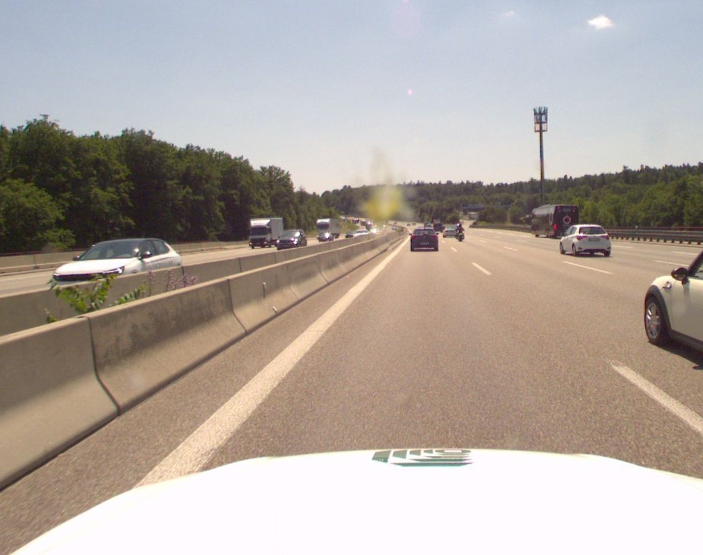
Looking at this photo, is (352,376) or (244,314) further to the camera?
(244,314)

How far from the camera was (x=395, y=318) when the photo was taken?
9878 millimetres

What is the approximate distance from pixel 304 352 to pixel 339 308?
387cm

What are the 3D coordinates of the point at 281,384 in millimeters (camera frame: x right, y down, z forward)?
(-648, 1011, 6132)

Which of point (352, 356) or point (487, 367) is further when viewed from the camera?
point (352, 356)

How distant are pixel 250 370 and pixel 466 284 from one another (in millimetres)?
9427

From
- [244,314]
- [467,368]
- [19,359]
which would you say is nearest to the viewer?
[19,359]

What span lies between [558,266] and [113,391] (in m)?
18.2

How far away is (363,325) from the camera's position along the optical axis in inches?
367

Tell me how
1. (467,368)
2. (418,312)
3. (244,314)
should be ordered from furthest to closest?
(418,312) > (244,314) > (467,368)

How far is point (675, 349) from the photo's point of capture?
6.86m

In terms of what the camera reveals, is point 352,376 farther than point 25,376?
Yes

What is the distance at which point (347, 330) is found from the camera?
8.88 m

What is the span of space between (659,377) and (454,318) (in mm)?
4374

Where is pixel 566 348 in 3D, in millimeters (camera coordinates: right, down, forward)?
(2624, 838, 7165)

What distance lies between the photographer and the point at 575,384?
5599mm

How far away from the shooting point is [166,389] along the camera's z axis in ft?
19.8

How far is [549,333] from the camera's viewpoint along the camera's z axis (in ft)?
26.6

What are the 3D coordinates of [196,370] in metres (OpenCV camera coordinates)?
(-1.58, 0.95, 6.70)

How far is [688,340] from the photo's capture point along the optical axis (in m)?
6.26

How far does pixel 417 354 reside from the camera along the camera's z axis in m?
7.09

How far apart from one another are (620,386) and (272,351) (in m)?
4.04

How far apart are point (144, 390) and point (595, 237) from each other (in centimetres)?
2357
